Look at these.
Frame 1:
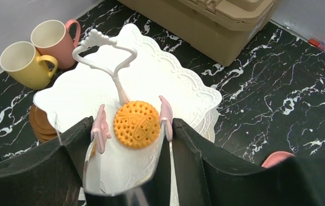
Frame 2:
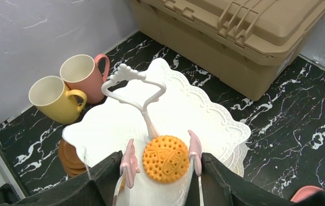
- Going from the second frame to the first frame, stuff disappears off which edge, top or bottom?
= top
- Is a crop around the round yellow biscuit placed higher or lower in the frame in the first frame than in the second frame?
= higher
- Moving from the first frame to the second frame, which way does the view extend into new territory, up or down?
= up
